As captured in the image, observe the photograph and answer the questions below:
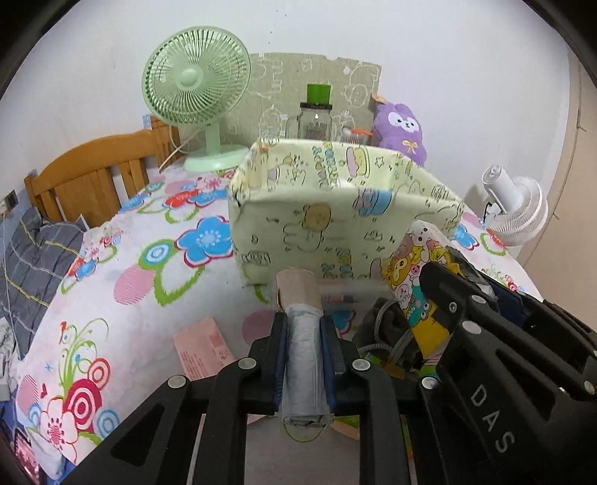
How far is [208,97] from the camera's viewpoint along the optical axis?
31.1 centimetres

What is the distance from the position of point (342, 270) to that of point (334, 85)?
0.55 metres

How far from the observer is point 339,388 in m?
0.07

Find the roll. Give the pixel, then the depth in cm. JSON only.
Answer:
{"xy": [304, 358], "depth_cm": 9.3}

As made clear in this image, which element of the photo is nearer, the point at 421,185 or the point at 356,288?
the point at 356,288

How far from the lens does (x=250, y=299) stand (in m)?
0.20

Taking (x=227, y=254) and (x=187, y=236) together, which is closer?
(x=227, y=254)

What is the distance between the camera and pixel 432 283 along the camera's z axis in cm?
10.5

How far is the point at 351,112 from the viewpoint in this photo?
527mm

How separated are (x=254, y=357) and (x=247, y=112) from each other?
0.63 m

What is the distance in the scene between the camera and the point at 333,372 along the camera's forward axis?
72 mm

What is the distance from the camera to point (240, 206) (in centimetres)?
14.5

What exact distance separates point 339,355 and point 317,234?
10.2 centimetres

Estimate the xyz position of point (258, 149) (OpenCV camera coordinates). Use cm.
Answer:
(-4.9, -12.7, 23.7)

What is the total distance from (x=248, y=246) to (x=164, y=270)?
12.1cm

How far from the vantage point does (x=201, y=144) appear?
0.55m

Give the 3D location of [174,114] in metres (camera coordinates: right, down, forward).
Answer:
(-0.242, -0.278, 0.321)

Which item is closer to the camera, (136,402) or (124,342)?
(136,402)
